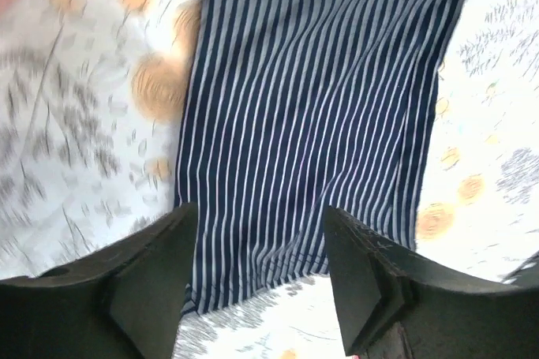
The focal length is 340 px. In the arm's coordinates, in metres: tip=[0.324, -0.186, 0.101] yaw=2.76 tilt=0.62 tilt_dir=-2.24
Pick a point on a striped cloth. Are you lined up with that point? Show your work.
Striped cloth: pixel (308, 121)
Going straight down, the gripper lands at: (237, 166)
Error right in the picture: about 0.049 m
Error up in the picture: about 0.029 m
Picture right, in the arm's axes = (cos(yaw), sin(yaw)) = (cos(2.76), sin(2.76)) = (-0.928, 0.372)
Picture up, in the arm's axes = (-sin(yaw), cos(yaw)) = (-0.372, -0.928)
Move = error right * picture right + error up * picture up = 0.049 * (-0.928, 0.372) + 0.029 * (-0.372, -0.928) = (-0.056, -0.009) m
New position = tip + move = (0.324, -0.186) + (-0.056, -0.009) = (0.268, -0.195) m
Distance to move = sqrt((-0.056)^2 + (-0.009)^2) = 0.057 m
Lined up (within 0.02 m)? 0.057 >= 0.02, so no
